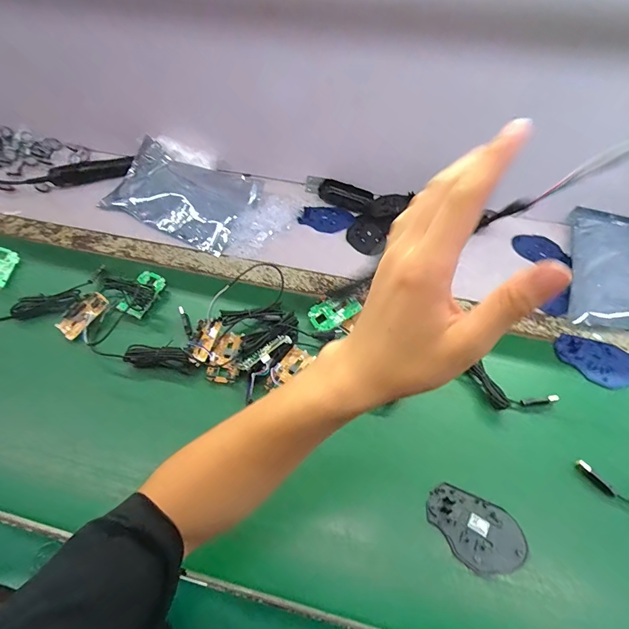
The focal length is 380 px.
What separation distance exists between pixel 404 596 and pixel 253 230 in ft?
1.940

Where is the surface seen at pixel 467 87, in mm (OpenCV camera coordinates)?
(375, -555, 924)

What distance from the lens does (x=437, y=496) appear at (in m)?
0.453

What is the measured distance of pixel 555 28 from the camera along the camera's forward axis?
0.780 m

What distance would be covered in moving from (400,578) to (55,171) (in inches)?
39.47

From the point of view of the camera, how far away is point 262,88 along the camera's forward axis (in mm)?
772

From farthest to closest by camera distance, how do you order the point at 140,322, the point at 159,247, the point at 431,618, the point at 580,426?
the point at 159,247 → the point at 140,322 → the point at 580,426 → the point at 431,618

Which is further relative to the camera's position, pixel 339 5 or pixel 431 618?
pixel 339 5

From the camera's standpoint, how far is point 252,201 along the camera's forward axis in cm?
75.4

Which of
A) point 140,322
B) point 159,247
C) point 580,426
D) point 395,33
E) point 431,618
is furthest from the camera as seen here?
point 395,33

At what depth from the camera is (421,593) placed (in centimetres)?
41.2

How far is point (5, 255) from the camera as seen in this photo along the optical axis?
0.699 m

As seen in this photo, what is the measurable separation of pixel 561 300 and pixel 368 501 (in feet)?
1.464

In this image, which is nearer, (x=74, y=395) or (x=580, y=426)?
(x=580, y=426)

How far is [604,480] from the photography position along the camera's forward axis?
1.493 feet

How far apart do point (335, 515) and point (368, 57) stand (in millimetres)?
893

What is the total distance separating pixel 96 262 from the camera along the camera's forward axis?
2.367ft

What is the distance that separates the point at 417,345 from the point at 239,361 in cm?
38.7

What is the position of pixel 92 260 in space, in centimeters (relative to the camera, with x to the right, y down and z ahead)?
(-42.5, -10.4, 72.3)

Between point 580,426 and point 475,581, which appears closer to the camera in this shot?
point 475,581

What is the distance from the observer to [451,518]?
43.9 centimetres

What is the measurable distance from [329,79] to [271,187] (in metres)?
0.285

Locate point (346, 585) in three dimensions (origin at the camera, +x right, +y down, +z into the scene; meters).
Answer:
(0.036, 0.304, 0.423)
